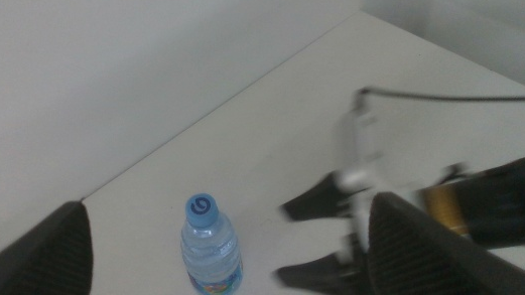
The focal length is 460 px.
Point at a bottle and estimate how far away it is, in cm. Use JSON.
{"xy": [214, 257], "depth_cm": 47.9}
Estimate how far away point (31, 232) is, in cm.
9.8
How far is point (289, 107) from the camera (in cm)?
75.3
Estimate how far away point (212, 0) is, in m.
0.632
